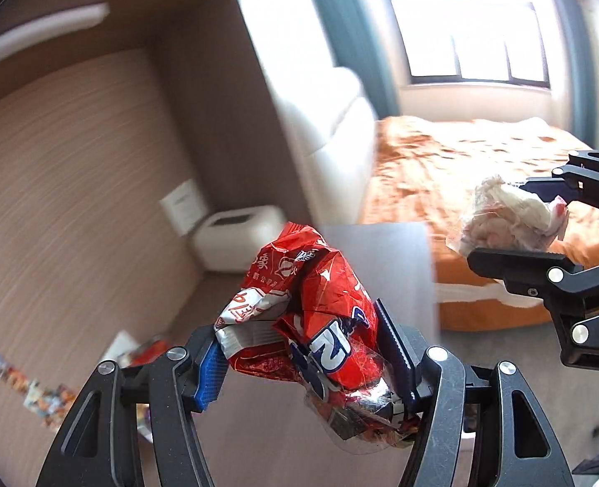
- Would the crumpled red snack wrapper seen at column 308, row 322 be farther from the viewpoint than the surface at column 305, row 92? Answer yes or no. Not visible? Then just say 'can't see it'.
- No.
